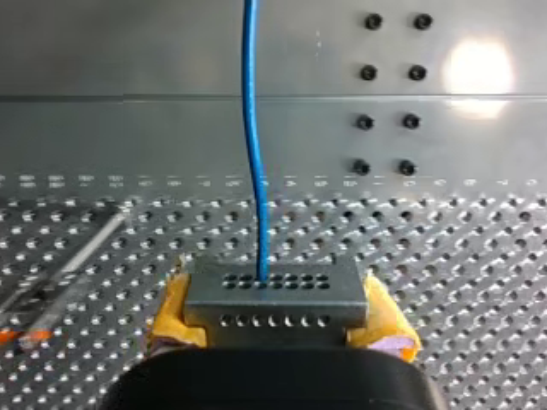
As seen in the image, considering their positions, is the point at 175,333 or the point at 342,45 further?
the point at 342,45

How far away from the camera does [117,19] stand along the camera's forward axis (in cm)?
32.1

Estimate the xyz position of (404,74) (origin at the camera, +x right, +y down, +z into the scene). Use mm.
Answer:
(83, -83, 330)

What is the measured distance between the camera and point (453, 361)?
388mm

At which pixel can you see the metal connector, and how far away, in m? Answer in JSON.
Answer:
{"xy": [276, 296], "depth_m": 0.115}

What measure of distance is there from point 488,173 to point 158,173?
0.727 feet

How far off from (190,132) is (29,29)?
0.379 ft

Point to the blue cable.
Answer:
(253, 154)

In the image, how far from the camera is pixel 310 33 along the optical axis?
0.323 meters

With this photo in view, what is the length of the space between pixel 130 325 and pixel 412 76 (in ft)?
0.865

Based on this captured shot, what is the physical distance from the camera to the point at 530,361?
1.271ft

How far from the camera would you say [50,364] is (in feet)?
1.293

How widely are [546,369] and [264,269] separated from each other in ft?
1.172

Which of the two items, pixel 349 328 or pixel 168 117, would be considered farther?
pixel 168 117

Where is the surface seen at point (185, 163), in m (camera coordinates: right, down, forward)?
(-0.059, -0.028, 0.346)

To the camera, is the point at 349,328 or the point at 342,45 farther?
the point at 342,45

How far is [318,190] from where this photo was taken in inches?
13.84

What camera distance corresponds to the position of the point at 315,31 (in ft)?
1.059

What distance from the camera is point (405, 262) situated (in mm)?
366
